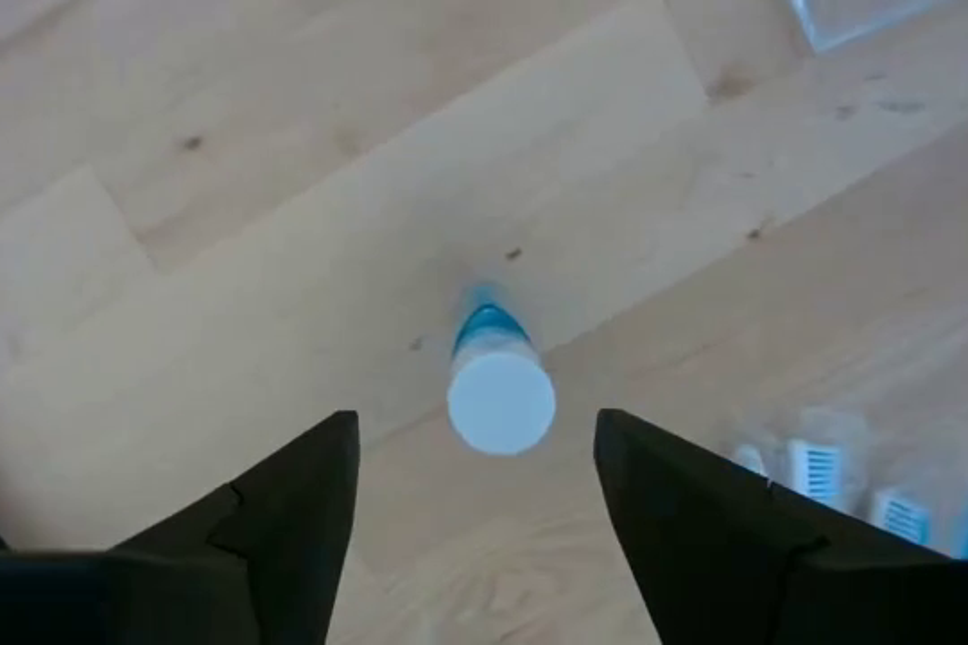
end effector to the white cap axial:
2.3 cm.
